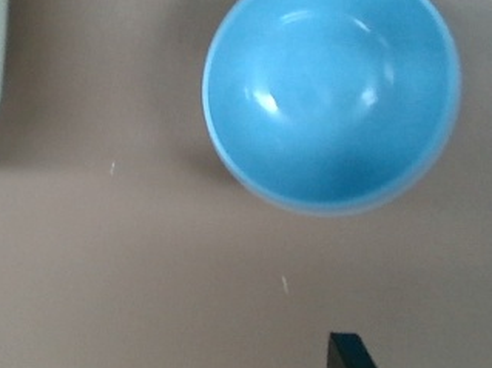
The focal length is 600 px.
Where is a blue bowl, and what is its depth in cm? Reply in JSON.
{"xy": [332, 70], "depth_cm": 34.9}
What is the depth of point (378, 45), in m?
0.339
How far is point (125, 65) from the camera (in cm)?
36.1
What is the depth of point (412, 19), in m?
0.318
